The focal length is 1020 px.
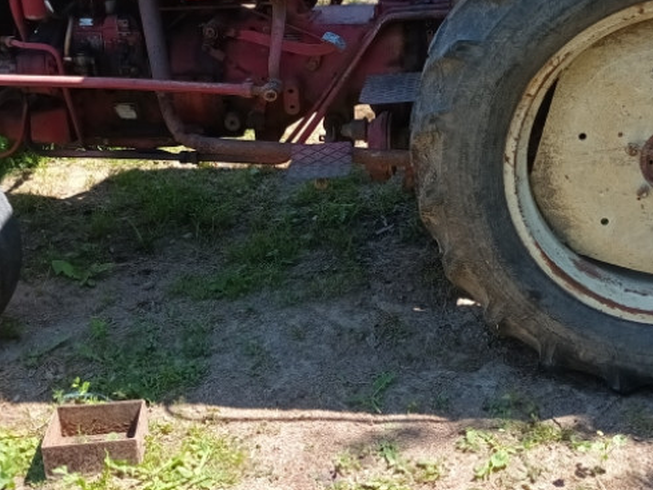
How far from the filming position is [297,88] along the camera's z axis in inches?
133

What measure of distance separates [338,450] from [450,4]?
4.75 ft

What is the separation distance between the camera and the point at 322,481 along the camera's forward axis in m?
2.58

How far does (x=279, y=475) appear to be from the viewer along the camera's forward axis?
2.61 m

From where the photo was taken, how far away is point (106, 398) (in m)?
2.95

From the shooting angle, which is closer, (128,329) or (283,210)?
(128,329)

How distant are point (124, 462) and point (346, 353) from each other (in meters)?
0.74

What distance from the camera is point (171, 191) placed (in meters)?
4.11

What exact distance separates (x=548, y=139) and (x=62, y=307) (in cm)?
170

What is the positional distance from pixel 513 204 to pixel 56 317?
1570 mm

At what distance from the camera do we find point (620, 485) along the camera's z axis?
98.1 inches

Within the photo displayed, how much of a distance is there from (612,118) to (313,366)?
111 centimetres

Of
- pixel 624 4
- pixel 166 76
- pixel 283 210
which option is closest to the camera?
pixel 624 4

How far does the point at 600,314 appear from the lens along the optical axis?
2.73 m

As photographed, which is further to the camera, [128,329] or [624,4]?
[128,329]

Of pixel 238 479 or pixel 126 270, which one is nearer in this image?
pixel 238 479

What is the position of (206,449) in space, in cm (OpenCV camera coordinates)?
(-31, 52, 271)

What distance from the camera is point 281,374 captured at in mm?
3003

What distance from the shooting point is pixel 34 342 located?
10.6ft

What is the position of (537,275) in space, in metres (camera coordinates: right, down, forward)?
(0.56, 0.08, 2.71)

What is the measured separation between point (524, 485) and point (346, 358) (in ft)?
2.38

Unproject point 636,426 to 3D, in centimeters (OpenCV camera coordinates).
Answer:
(80, 47, 266)

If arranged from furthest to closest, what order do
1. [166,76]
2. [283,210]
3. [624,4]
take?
[283,210], [166,76], [624,4]
